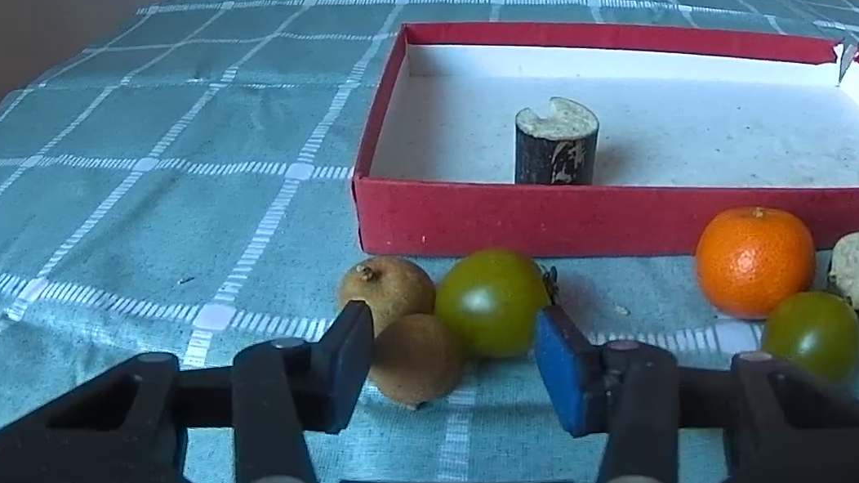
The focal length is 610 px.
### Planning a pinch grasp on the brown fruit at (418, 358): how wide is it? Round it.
approx. 1 in

